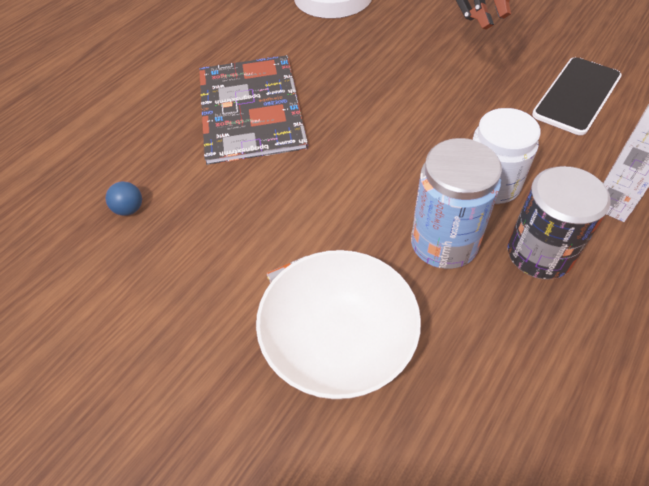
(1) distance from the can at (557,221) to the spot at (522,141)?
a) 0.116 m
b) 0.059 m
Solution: a) 0.116 m
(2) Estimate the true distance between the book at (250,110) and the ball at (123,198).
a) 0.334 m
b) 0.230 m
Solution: b) 0.230 m
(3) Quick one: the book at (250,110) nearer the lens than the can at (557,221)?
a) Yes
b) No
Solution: b) No
